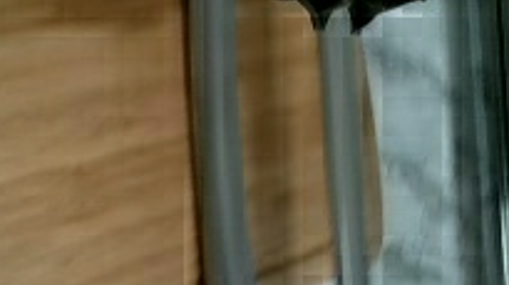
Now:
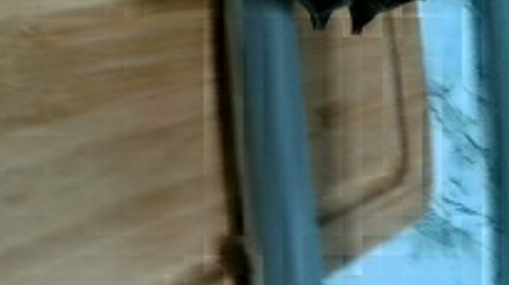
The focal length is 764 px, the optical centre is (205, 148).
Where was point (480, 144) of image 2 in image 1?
[449, 200]
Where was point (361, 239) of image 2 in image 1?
[301, 283]
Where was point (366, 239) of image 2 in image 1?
[307, 281]
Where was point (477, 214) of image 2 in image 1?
[447, 258]
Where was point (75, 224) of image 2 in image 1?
[100, 274]
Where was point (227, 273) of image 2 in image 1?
out of view
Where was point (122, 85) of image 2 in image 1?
[131, 194]
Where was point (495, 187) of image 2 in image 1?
[463, 232]
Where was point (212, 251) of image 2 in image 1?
out of view
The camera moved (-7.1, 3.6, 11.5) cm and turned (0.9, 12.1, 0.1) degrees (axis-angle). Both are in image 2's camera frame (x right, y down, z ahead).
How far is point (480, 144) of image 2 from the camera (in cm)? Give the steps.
Match in image 1: (449, 200)
Lens distortion: small
With the camera's turn undone = (449, 200) rotated by (-0.9, -12.1, -0.1) degrees = (280, 209)
Shift in x = 280 - 480 = -200 px
Pixels from centre = 280 - 205 = 75 px
Depth = (focal length * move right - pixels from centre * move ahead) / shift = (764 * (-7.1) - 75 * 11.5) / (-200) = (-5424.4 - 862.5) / (-200) = -6286.9 / (-200) = 31.4 cm
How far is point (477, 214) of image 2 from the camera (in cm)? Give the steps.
Match in image 1: (447, 258)
Lens distortion: small
With the camera's turn undone = (447, 258) rotated by (-0.9, -12.1, -0.1) degrees = (279, 265)
Shift in x = 279 - 477 = -198 px
Pixels from centre = 279 - 205 = 74 px
Depth = (focal length * move right - pixels from centre * move ahead) / shift = (764 * (-7.1) - 74 * 11.5) / (-198) = (-5424.4 - 851) / (-198) = -6275.4 / (-198) = 31.7 cm
